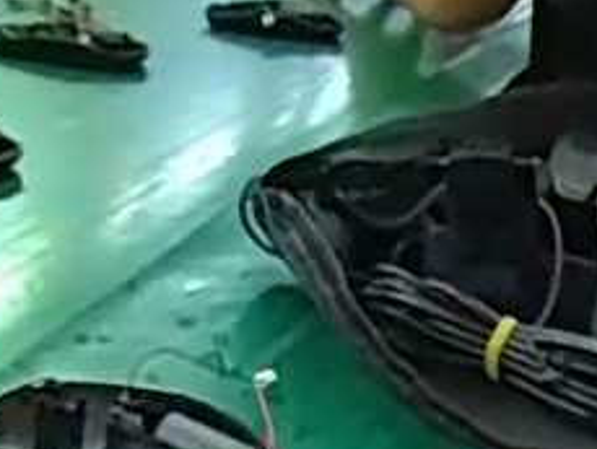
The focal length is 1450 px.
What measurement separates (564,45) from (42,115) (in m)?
0.36

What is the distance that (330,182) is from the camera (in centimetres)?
60.6

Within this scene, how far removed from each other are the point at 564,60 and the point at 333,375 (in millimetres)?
523

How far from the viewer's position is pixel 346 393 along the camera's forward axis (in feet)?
1.68

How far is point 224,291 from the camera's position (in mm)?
596

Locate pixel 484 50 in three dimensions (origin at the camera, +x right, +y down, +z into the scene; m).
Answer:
(0.141, -0.132, 1.096)

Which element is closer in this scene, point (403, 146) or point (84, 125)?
point (403, 146)

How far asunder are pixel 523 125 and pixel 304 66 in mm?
444

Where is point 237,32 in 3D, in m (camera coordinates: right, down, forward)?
(-0.044, -0.140, 1.054)

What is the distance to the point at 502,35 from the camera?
3.624 feet

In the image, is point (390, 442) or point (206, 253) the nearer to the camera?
point (390, 442)

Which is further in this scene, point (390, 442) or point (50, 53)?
point (50, 53)

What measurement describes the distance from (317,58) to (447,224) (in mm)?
479

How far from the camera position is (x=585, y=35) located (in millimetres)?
978

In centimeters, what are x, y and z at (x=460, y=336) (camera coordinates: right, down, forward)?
(6.0, 4.1, 53.8)

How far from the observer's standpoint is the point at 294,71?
40.99 inches

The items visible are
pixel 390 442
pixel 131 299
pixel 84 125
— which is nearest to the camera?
pixel 390 442

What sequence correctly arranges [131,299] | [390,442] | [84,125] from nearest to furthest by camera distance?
[390,442] → [131,299] → [84,125]

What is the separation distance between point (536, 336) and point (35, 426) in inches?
7.13

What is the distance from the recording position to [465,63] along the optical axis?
1089 mm

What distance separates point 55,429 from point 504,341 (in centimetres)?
16.6

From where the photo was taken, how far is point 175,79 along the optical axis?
971 mm

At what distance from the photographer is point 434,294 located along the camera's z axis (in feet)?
1.77
